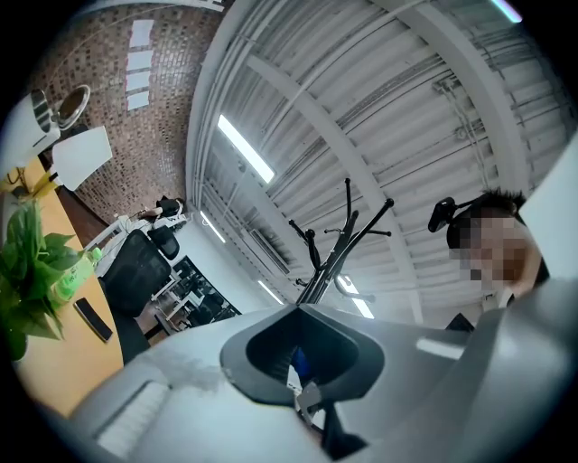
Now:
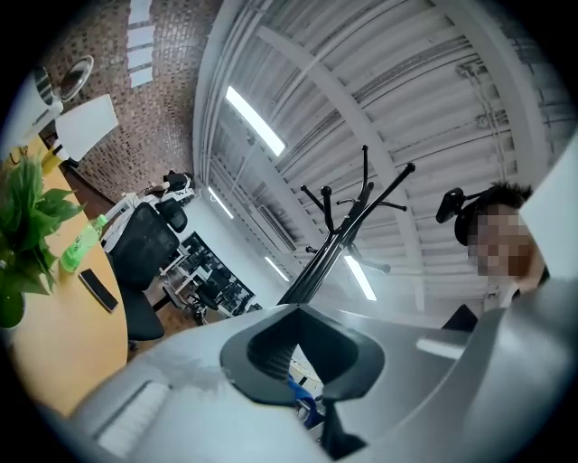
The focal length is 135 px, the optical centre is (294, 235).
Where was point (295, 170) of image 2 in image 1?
[285, 195]
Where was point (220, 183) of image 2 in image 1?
[213, 207]
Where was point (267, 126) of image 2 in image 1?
[257, 154]
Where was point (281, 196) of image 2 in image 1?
[272, 220]
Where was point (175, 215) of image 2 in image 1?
[167, 242]
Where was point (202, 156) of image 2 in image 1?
[195, 181]
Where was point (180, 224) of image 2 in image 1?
[172, 251]
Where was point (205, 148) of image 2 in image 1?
[198, 173]
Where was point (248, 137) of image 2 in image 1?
[239, 165]
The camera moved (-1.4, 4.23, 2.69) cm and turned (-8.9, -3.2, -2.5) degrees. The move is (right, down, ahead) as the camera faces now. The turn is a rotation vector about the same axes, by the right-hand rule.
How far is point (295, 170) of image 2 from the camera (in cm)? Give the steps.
In image 1: (285, 195)
Lens distortion: small
Corrected for the turn = (285, 195) rotated by (8.9, 3.2, 2.5) degrees = (295, 171)
Shift in y = 171 - 170 = 1 px, too small to triangulate
Estimated depth ≈ 219.4 cm
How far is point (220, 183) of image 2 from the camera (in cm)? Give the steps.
In image 1: (213, 207)
Lens distortion: too large to triangulate
Estimated depth ≈ 359.0 cm
